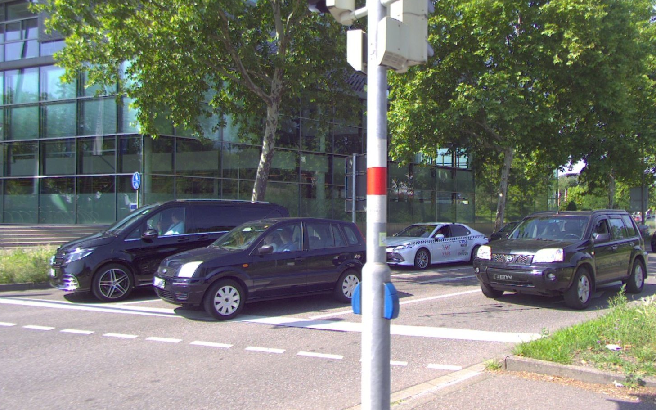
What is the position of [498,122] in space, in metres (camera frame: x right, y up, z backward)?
(9.44, 4.39, -24.98)

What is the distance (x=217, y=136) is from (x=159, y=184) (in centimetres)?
4437

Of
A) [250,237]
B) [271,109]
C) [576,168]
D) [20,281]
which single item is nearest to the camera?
[250,237]

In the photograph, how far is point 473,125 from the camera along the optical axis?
26.8m

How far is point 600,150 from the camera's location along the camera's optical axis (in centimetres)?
3725

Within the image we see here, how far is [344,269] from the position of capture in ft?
26.6

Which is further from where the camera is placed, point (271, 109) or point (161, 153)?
point (161, 153)

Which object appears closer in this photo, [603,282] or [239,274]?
[239,274]

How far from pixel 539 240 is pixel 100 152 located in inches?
1750

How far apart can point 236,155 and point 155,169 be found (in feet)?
40.5

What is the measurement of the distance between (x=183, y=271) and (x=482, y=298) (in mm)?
5140

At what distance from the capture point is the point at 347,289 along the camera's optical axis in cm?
813

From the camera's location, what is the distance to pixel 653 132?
95.4 feet

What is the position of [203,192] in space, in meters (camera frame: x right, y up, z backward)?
(-15.63, 1.53, -55.04)

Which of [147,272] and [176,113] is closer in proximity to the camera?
[147,272]

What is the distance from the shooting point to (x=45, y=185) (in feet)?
126

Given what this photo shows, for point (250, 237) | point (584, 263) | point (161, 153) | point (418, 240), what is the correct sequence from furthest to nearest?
point (161, 153), point (418, 240), point (584, 263), point (250, 237)

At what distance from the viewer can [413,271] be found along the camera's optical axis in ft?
38.6

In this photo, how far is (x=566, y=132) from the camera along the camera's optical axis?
3091cm

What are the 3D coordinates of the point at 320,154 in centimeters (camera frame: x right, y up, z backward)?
(-65, 396, -3624)

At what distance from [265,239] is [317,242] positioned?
3.38 ft

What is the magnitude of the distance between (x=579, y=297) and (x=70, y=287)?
9.47m

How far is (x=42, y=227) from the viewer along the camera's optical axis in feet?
66.0
